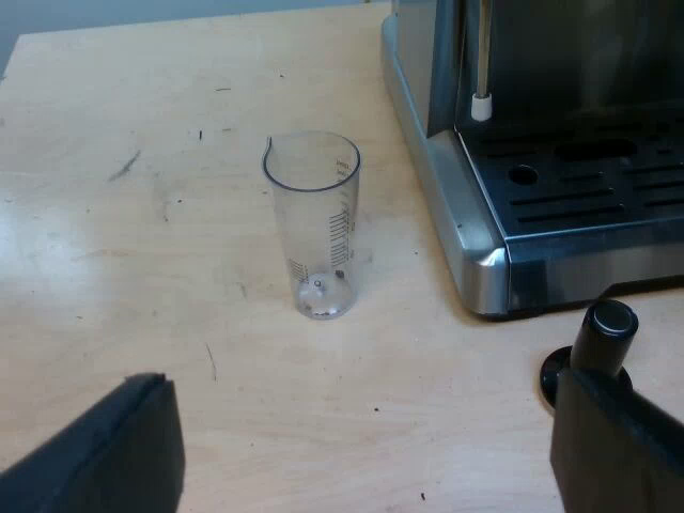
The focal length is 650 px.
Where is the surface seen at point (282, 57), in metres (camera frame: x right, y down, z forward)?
(-0.065, -0.206, 0.623)

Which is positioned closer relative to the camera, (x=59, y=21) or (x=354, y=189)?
(x=354, y=189)

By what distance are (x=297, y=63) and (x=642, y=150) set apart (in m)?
0.327

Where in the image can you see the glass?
(316, 230)

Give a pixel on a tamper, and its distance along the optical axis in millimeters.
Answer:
(604, 330), 315 millimeters

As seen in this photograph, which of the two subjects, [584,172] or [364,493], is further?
[584,172]

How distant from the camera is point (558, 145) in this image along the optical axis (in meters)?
0.433

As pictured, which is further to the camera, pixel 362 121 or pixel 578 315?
pixel 362 121

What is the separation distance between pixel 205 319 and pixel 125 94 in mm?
279

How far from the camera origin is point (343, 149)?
0.373m

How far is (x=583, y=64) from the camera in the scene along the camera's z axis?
1.409 ft

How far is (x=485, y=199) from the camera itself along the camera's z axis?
1.311 ft

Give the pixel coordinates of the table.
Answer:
[128,268]

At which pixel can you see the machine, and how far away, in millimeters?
(481,246), 376 millimeters

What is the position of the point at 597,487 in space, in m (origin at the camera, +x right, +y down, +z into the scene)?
(0.039, 0.034, 0.102)

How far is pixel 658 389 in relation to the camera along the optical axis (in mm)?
371

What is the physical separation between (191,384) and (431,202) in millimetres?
196

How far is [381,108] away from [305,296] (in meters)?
0.233

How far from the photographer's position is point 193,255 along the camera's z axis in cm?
45.0

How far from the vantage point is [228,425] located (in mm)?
362

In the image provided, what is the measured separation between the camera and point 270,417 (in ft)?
1.197
